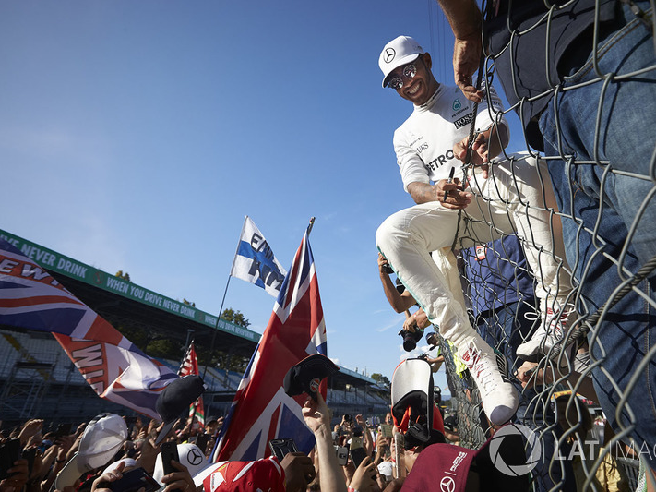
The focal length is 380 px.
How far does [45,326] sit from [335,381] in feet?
94.8

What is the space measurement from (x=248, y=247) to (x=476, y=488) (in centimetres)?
799

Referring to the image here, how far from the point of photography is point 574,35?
811mm

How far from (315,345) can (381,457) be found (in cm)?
155

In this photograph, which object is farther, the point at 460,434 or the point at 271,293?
the point at 271,293

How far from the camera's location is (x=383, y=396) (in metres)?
42.2

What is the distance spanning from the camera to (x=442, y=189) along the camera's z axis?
1667 mm

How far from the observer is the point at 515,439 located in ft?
3.84

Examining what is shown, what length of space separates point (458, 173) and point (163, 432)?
2309 mm

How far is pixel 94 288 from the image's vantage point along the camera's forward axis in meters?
14.5

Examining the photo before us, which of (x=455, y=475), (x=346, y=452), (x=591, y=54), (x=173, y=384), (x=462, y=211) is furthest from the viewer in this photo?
(x=346, y=452)

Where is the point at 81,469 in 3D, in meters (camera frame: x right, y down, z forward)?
(-1.75, 1.59, 2.76)

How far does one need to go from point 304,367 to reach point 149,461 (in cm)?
206

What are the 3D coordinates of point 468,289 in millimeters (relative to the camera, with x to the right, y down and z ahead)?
(1021, 315, 2688)

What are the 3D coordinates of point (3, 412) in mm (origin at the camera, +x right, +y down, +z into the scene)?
(-11429, 5865, 13811)

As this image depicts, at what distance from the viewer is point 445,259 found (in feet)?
7.38

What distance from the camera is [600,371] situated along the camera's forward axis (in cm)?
87

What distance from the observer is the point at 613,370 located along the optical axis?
83 centimetres

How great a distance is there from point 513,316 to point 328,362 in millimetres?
1240

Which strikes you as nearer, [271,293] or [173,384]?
[173,384]

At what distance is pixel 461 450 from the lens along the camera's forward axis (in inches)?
49.4

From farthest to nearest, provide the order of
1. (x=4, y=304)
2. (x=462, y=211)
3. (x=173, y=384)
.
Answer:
(x=4, y=304) → (x=173, y=384) → (x=462, y=211)

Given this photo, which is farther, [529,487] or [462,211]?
[462,211]
